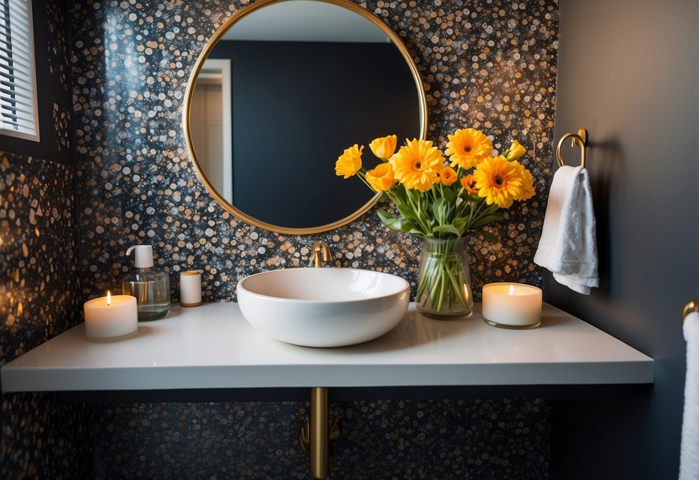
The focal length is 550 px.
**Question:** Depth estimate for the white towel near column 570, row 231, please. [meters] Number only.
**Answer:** 1.17

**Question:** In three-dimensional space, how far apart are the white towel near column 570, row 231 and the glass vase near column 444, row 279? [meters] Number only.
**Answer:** 0.29

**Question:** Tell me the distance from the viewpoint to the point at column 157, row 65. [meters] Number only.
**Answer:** 1.32

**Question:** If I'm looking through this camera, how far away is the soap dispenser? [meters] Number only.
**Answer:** 1.27

